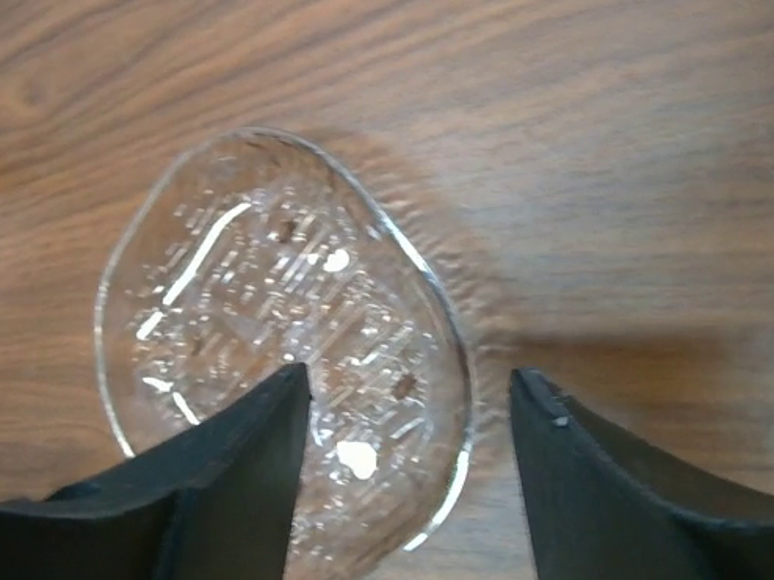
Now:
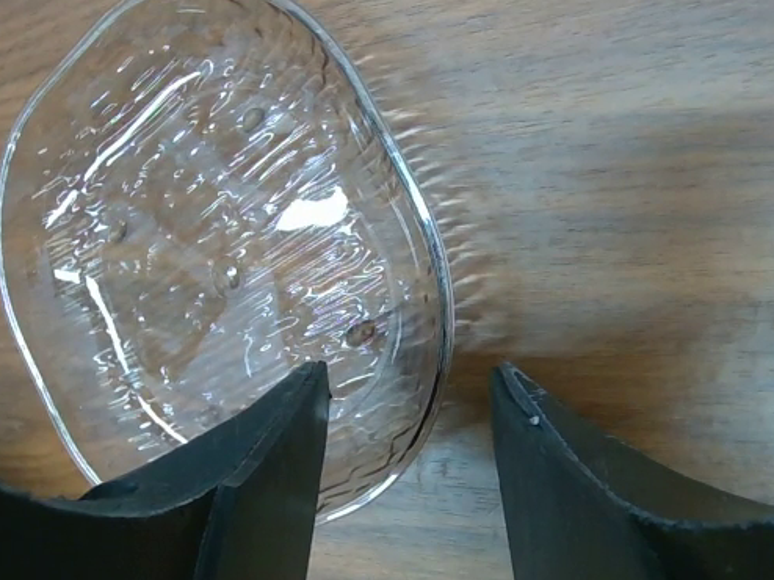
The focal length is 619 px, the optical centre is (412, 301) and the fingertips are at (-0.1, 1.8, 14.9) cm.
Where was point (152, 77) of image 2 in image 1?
[203, 215]
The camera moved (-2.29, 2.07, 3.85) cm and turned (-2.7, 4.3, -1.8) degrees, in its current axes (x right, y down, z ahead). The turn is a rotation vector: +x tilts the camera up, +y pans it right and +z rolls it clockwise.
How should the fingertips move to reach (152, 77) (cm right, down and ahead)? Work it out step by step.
Match in image 1: (203, 215)
Lens distortion: small
Corrected for the turn = (203, 215) rotated by (2.7, -4.3, 1.8) degrees = (151, 175)
Disparity in y = 175 - 77 = 98 px
Pixels from centre = 175 - 301 = -126 px
Depth = (focal length * move down - pixels from centre * move ahead) / disparity = (619 * 2.07 - (-126) * 3.85) / 98 = (1281.33 - (-485.1)) / 98 = 1766.43 / 98 = 18.0 cm
Right of the camera = (x - centre x) * depth / focal length = (152 - 412) * 18.0 / 619 = -7.6 cm
Down from the camera = (y - centre y) * depth / focal length = (77 - 301) * 18.0 / 619 = -6.5 cm
Offset = (right, down, depth) - fingertips = (-7.6, -6.5, 18.0) - (-0.1, 1.8, 14.9) = (-7.5, -8.3, 3.1) cm
Between the fingers? no
